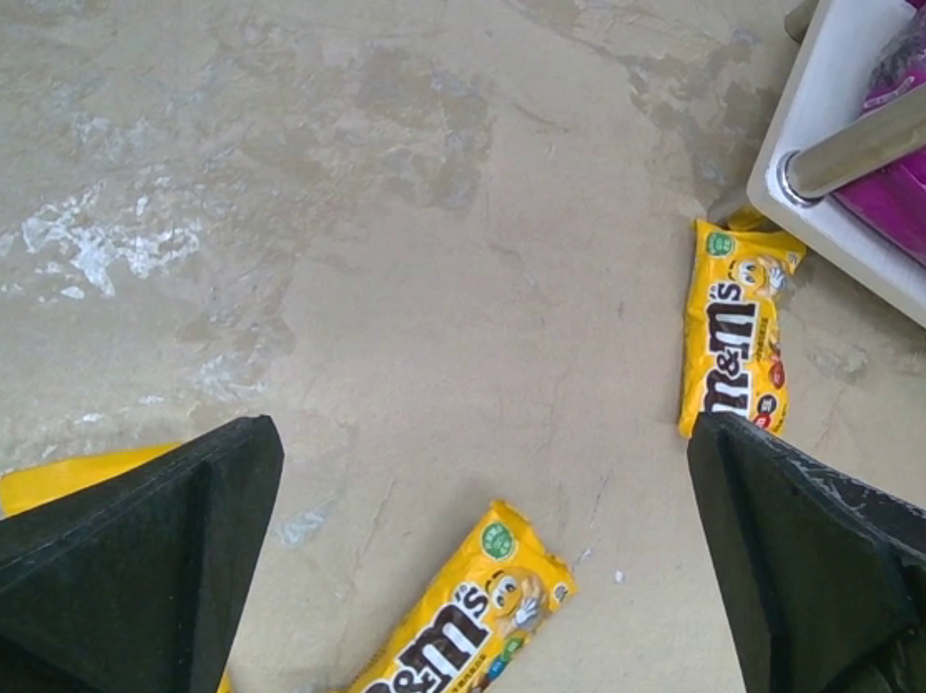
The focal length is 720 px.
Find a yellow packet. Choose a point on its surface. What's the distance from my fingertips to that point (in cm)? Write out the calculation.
Where the fingertips would meet: pixel (486, 430), depth ≈ 14.8 cm
Yellow packet: pixel (745, 261), depth ≈ 38.2 cm
Ahead = object depth - fingertip depth = 38.2 - 14.8 = 23.4 cm
Right of the fingertips ≈ 12.6 cm
Down from the fingertips ≈ -5.0 cm
Distance = sqrt(ahead^2 + right^2 + down^2) = sqrt(23.4^2 + 12.6^2 + (-5.0)^2) = 27.0 cm
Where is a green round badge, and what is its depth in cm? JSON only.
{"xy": [496, 539], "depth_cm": 31.2}
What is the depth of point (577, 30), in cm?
41.1
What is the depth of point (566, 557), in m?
0.348
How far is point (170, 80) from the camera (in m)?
0.326
